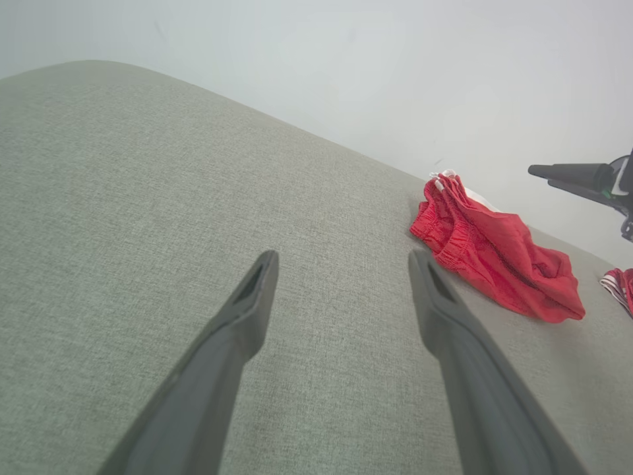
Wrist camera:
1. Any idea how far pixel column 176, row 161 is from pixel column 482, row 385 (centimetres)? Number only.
30.4
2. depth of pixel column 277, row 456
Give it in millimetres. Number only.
169
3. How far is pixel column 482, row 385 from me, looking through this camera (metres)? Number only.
0.060
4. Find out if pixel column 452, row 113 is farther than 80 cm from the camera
No.
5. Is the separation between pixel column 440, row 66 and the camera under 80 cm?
Yes.
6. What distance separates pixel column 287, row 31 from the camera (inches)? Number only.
22.8
